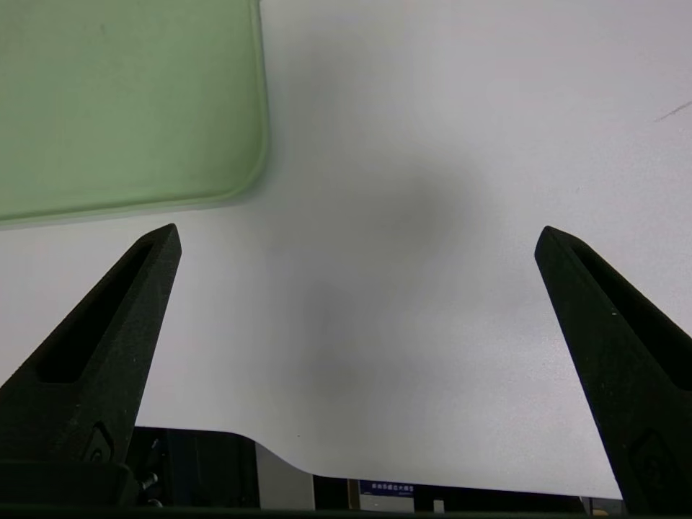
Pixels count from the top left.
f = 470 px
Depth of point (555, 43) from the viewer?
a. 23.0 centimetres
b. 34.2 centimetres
a
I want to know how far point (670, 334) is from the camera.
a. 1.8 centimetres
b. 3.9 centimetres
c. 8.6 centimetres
c
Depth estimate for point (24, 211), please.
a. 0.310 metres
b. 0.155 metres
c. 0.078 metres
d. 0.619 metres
a
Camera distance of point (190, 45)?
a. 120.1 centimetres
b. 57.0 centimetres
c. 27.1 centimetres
c
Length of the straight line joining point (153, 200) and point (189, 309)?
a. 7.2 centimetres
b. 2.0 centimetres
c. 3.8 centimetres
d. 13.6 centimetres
a
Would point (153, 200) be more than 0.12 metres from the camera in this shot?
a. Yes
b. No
a
